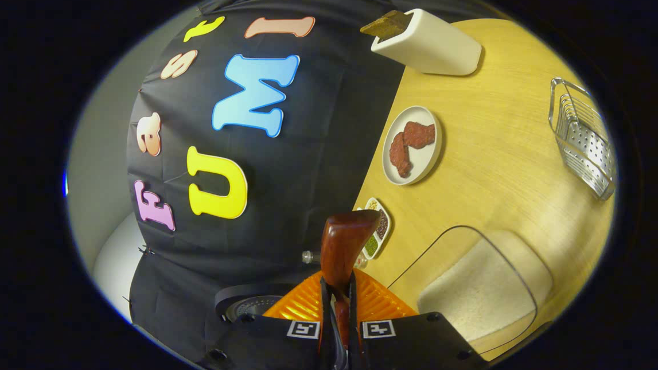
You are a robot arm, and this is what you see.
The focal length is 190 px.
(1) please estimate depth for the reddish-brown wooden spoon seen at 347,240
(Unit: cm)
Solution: around 9.3 centimeters
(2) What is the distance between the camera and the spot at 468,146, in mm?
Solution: around 247 millimeters
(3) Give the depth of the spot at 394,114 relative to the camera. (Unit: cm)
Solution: around 52.9 centimeters
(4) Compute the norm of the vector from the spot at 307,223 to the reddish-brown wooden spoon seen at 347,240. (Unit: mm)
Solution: around 724 millimeters
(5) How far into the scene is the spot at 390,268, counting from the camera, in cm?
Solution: around 39.5 centimeters
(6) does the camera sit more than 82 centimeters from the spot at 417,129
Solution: nope
